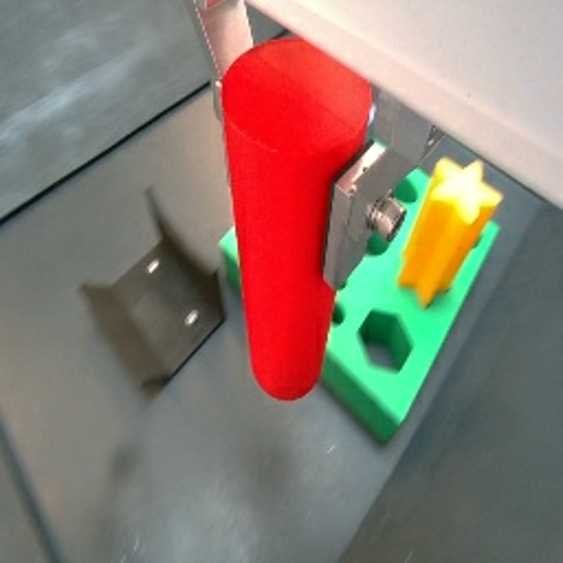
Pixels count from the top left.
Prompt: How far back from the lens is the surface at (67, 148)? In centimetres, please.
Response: 48.2 centimetres

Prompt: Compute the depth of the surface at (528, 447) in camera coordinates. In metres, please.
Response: 0.261 metres

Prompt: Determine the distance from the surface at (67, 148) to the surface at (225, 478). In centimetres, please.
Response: 40.8 centimetres

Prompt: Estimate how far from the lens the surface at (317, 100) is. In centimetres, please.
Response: 11.9 centimetres

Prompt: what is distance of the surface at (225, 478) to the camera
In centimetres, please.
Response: 32.3 centimetres

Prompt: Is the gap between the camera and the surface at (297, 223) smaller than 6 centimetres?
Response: no

